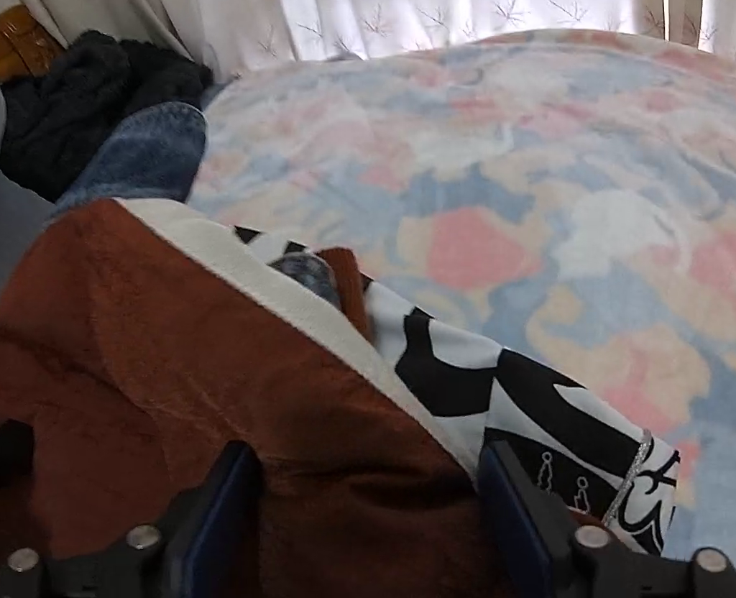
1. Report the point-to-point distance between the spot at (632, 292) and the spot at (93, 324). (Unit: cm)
about 32.0 centimetres
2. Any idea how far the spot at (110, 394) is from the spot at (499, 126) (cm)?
about 46.5 centimetres
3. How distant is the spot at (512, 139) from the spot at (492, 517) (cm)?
about 42.7 centimetres
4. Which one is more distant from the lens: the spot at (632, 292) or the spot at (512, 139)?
the spot at (512, 139)
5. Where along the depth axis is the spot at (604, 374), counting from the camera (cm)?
about 24.9 centimetres
